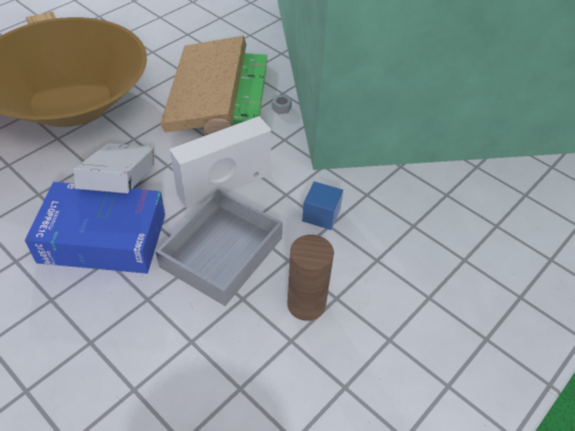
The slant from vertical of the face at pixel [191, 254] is 90 deg.
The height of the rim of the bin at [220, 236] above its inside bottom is 20 millimeters.
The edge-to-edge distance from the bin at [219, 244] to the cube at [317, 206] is 26 millimeters.
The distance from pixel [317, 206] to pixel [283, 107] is 158 millimeters.
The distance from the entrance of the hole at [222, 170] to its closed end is 4 millimeters.
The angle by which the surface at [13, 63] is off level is 47 deg.
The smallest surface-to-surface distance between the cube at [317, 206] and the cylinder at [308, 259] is 64 millimeters.
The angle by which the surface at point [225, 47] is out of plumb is 75 deg.
